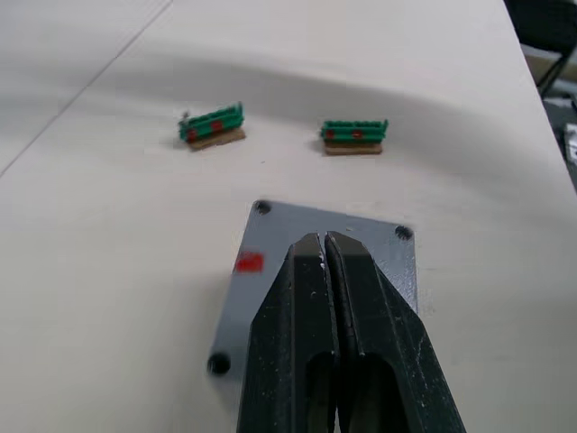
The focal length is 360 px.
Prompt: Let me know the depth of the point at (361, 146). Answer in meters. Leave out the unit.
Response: 0.253

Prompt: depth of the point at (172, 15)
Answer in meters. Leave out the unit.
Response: 0.371

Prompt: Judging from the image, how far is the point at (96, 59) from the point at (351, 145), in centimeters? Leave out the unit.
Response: 24.3

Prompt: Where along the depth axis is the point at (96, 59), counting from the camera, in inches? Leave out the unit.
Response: 12.3

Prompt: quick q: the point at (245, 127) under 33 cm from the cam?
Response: Yes

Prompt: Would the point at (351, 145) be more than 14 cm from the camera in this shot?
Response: Yes

